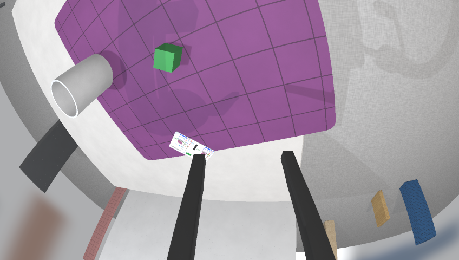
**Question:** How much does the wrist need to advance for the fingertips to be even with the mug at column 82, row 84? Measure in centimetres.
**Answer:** Around 10.8 centimetres

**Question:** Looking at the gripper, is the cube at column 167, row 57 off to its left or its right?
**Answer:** Left

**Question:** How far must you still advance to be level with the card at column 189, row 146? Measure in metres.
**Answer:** Around 0.150 metres

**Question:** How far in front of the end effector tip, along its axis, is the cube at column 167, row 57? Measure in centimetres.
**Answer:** Around 12.7 centimetres

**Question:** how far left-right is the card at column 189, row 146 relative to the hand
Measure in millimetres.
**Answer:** Left: 89 millimetres

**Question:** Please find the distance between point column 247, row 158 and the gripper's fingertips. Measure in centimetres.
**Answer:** Around 21.7 centimetres

